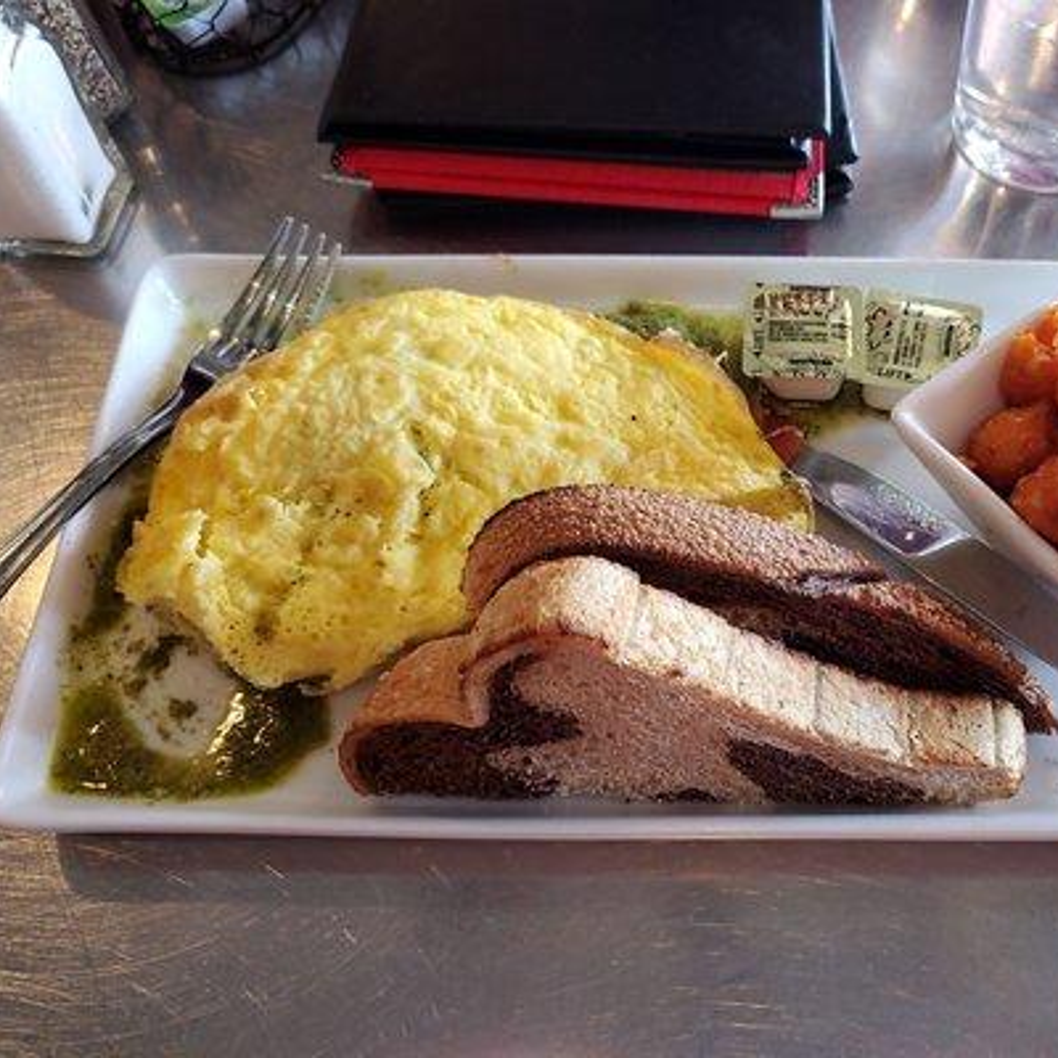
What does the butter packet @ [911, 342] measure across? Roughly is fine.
About 27 mm.
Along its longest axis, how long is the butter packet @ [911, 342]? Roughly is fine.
About 38 mm.
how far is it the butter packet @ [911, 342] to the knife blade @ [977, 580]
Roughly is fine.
About 78 mm.
